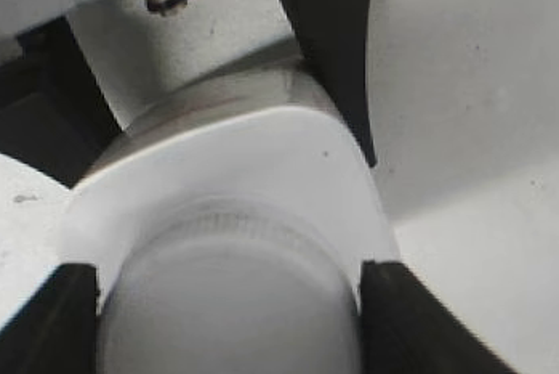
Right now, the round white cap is 1.7 cm from the gripper tips.
